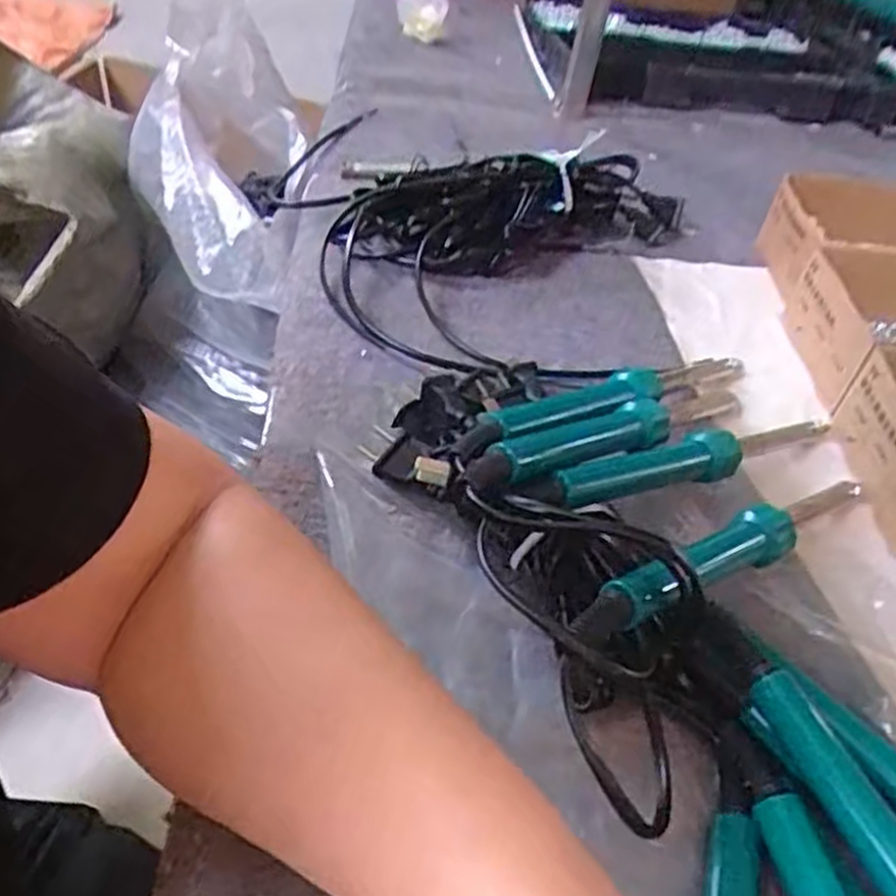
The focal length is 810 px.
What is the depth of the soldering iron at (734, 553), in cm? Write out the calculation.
Edge pixels: (571, 629), (859, 485)
Real span across the line of sight ≈ 13.4 cm
Span in the image = √((859 − 571)² + (629 − 485)²) = 322 px
Distance = focal length × real span ÷ span in the image = 810 × 13.4 ÷ 322 = 33.7 cm
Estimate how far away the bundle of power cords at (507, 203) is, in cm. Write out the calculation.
Edge pixels: (330, 242), (652, 192)
Real span across the line of sight ≈ 21.9 cm
Span in the image = √((652 − 330)² + (242 − 192)²) = 326 px
Distance = focal length × real span ÷ span in the image = 810 × 21.9 ÷ 326 = 54.4 cm
